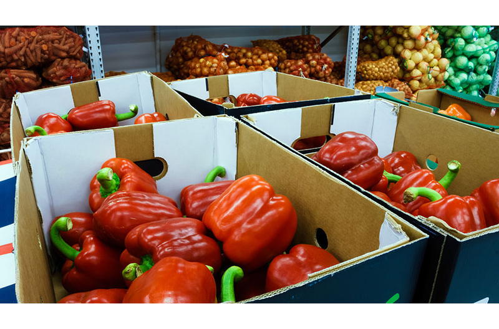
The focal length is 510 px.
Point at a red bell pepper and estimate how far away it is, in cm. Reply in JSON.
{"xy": [171, 242], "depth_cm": 56.8}
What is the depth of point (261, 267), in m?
0.600
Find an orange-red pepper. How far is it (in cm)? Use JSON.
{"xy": [251, 222], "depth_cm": 58.0}
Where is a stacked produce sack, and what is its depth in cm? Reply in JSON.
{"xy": [406, 56], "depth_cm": 180.4}
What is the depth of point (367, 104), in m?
0.919
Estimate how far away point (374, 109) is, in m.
0.929
